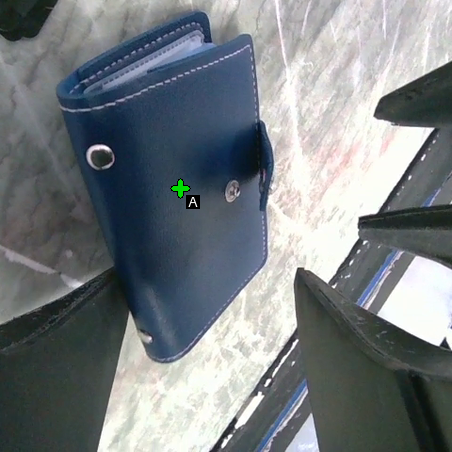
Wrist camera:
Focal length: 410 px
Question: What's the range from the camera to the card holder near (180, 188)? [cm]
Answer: 13.0 centimeters

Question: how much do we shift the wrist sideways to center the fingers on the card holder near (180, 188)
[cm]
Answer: left: 0.9 centimeters

